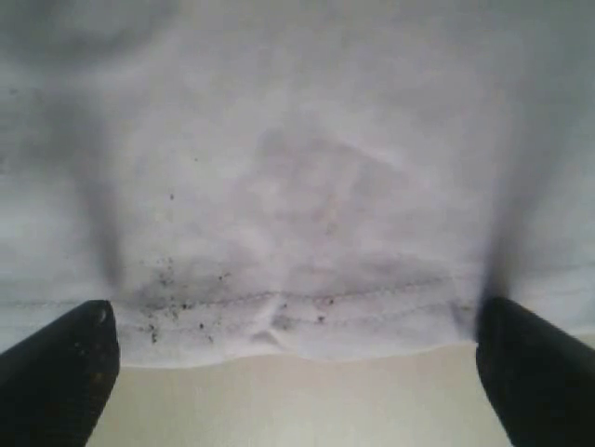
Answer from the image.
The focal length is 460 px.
The gap between the jaw tips and the hem near <297, 317> is about 0.9 cm.
